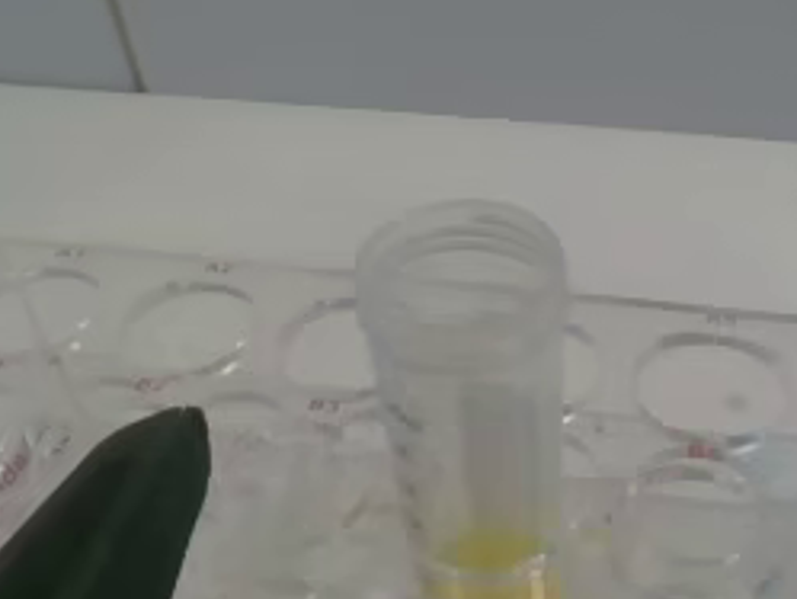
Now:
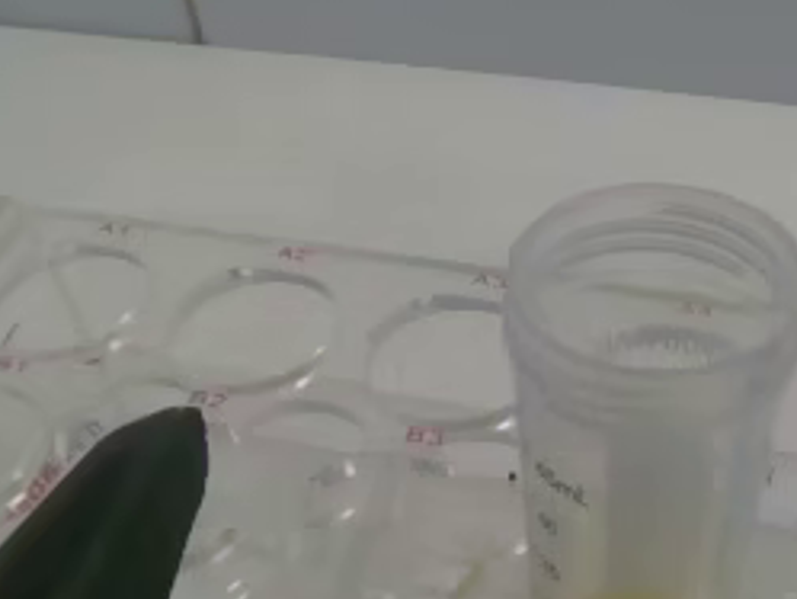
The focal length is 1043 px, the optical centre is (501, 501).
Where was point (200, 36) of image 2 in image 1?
[140, 85]
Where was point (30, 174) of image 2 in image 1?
out of view
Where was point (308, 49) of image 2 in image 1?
[238, 95]
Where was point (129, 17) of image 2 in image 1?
[75, 70]
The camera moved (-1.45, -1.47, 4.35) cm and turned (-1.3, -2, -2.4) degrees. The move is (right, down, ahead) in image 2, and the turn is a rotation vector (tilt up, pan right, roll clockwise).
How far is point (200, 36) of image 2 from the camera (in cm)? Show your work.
Same point in image 1: (140, 85)
Lens distortion: small
Without the rotation = (140, 85) rotated by (1.3, 2, 2.4) degrees = (195, 48)
Shift in y = 48 - 36 = 12 px
Pixels from centre = 48 - 501 = -453 px
Depth = (focal length * move down - pixels from centre * move ahead) / shift = (1043 * (-1.47) - (-453) * 4.35) / 12 = (-1533.21 - (-1970.55)) / 12 = 437.34 / 12 = 36.4 cm
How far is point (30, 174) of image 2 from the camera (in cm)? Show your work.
Same point in image 1: out of view, so can't triangulate
Depth by eye ≈ 32.3 cm
